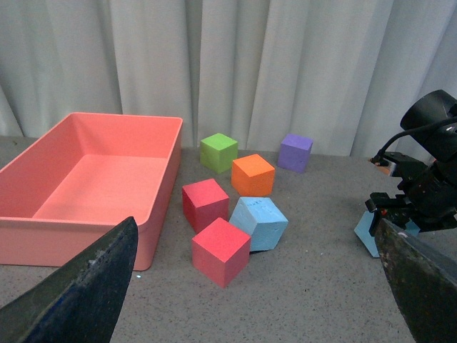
In the wrist camera view, aligning the jaws with the pink cube seen at (221,246) takes a move of 0.017 m left and 0.201 m down.
The side-to-side move that centers the gripper on the resting blue block seen at (362,229) is 0.209 m right.
In the gripper's forward direction, the gap from the tips to the resting blue block seen at (362,229) measures 0.276 m.
The depth of the pink cube seen at (221,246) is 0.378 m.
